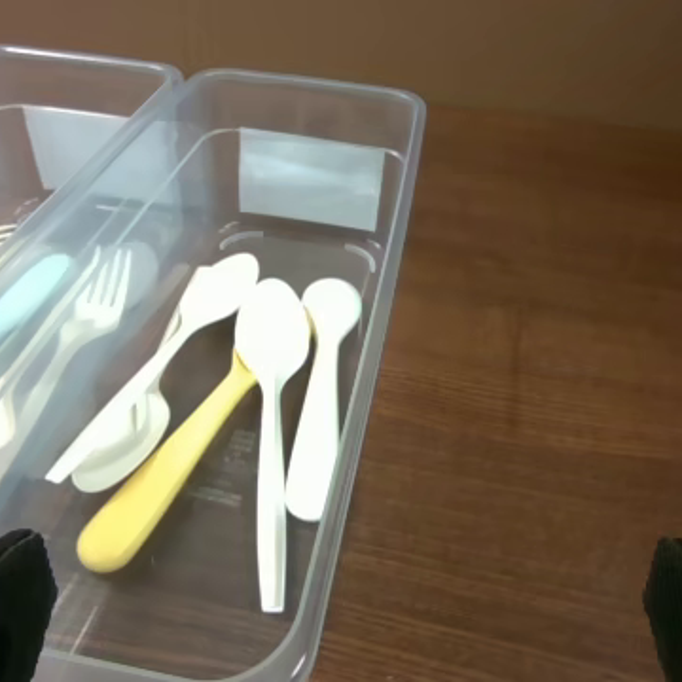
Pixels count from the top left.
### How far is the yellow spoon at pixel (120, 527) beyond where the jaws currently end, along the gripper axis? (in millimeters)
about 108 mm

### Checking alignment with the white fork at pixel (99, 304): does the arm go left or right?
left

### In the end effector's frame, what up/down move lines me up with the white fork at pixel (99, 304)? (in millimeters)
down by 51 mm

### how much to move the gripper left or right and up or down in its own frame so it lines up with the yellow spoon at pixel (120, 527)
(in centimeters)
left by 9 cm; down by 9 cm

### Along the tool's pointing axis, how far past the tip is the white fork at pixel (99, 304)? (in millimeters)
about 240 mm

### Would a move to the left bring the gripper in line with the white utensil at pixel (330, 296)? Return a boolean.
true

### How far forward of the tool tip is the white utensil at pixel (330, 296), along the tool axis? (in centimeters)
about 26 cm

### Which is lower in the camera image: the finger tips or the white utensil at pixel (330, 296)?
the finger tips

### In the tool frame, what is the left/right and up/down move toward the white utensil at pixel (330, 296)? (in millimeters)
left by 12 mm; down by 52 mm

